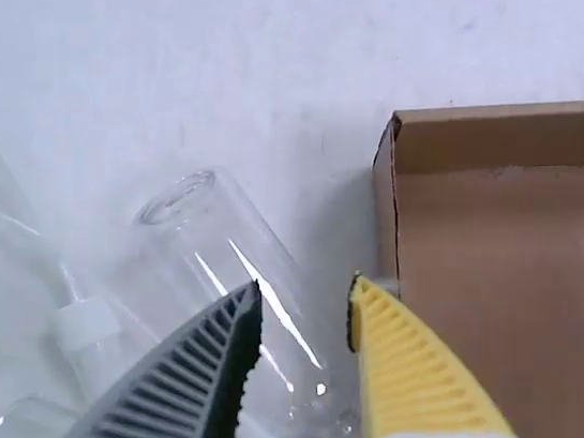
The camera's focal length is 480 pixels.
Input: The point at (475, 285) is how far from the point at (50, 270) in inches? Answer in a sentence.
Output: A straight line from the point at (50, 270) to the point at (475, 285) would be 7.2 inches long.
Input: Of the two, the point at (377, 245) and the point at (240, 310), which one is farther back? Answer in a sentence.
Output: Depth comparison of the point at (377, 245) and the point at (240, 310): the farther is the point at (377, 245).
Input: Determine the distance from the point at (246, 258) to the point at (377, 245). In inches, please. Answer in a sentence.
Output: The distance from the point at (246, 258) to the point at (377, 245) is 2.2 inches.
Input: dist the point at (137, 332) to the point at (240, 310) in inches? Answer in a sentence.
Output: A string stretched from the point at (137, 332) to the point at (240, 310) would measure 4.1 inches.
Input: The point at (214, 243) is how far from the camera in inches? Answer in a sentence.
Output: In camera coordinates, the point at (214, 243) has a depth of 8.4 inches.
Input: How far from the camera would you say the point at (475, 285) is in inches? Answer in a sentence.
Output: In camera coordinates, the point at (475, 285) has a depth of 7.8 inches.
Input: camera to the point at (137, 332) distance pls
In inches, please. Answer in a sentence.
Output: The image puts the point at (137, 332) at a depth of 8.0 inches.
Input: Less than 20 inches from the camera: is that where the point at (246, 258) is?
Output: yes
